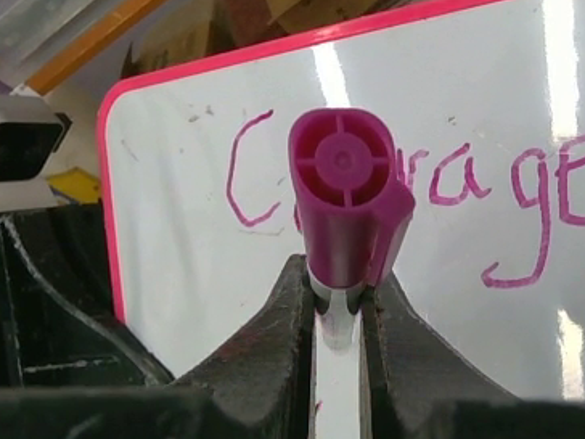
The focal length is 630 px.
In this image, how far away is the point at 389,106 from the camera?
0.213 meters

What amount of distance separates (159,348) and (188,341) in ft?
0.066

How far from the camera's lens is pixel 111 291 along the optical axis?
0.333 meters

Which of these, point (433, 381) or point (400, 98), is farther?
point (400, 98)

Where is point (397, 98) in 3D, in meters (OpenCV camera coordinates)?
(0.036, -0.041, 0.211)

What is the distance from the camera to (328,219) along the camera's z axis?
3.02 inches

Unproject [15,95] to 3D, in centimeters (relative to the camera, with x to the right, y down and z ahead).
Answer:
(-14.1, -6.4, 33.4)

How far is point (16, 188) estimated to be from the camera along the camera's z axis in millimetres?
349

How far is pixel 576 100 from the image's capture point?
0.570ft

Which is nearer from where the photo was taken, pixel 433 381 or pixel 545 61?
pixel 433 381

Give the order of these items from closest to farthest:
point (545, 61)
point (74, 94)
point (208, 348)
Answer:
1. point (545, 61)
2. point (208, 348)
3. point (74, 94)

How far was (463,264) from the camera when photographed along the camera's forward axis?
20.2 cm

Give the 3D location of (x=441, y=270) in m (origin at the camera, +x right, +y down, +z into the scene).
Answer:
(0.050, 0.017, 0.207)

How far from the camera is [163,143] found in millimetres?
287

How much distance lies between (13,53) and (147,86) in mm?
325

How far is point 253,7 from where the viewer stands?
0.531m

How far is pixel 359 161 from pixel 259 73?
0.602ft

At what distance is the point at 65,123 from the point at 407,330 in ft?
0.991

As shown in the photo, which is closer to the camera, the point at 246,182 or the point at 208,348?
the point at 246,182

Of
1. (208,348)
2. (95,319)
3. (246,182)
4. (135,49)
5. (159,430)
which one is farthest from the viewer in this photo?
(135,49)

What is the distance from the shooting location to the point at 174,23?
0.604 m

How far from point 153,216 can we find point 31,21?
0.323 meters
